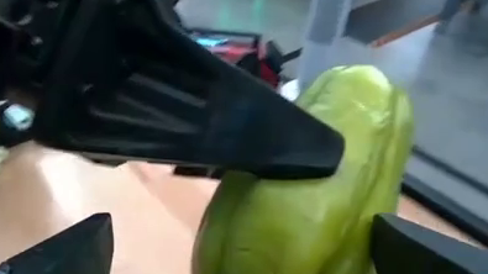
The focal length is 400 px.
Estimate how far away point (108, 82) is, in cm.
10.8
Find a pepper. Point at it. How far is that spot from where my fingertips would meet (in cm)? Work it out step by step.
Where the fingertips would meet: at (241, 237), depth ≈ 10.9 cm
Pepper: at (308, 224), depth ≈ 10.4 cm
Forward = object depth − fingertip depth = 10.4 − 10.9 = -0.5 cm
Right of the fingertips ≈ 1.7 cm
Down from the fingertips ≈ -0.4 cm
Total distance = √(forward² + right² + down²) = √((-0.5)² + 1.7² + (-0.4)²) = 1.8 cm
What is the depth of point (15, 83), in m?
0.106
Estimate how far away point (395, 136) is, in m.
0.124
